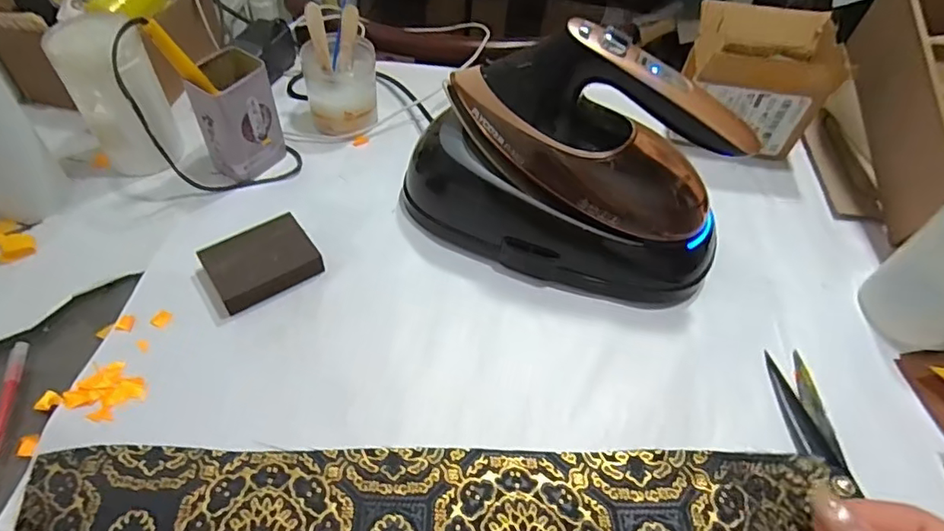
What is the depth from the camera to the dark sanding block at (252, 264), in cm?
52.3
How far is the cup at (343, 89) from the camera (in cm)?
64.8
